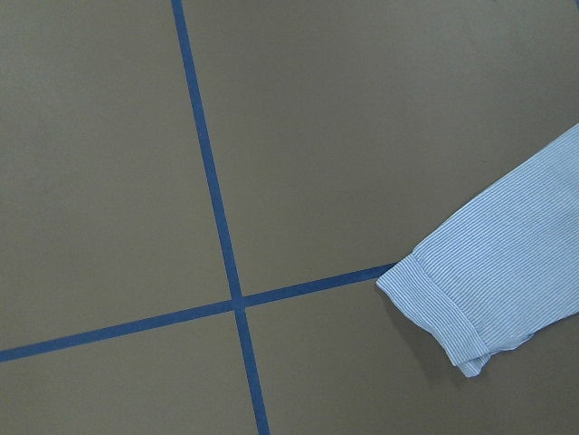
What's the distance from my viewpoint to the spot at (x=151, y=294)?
15.2 in
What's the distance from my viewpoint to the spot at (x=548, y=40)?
16.4 in
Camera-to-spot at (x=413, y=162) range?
15.8 in
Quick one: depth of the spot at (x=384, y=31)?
16.4 in
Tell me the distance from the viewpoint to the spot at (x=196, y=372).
14.9 in
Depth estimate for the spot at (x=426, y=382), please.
14.8 in
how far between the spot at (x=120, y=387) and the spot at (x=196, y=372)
2.7 in
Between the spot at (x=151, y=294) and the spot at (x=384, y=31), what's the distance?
13.3 in
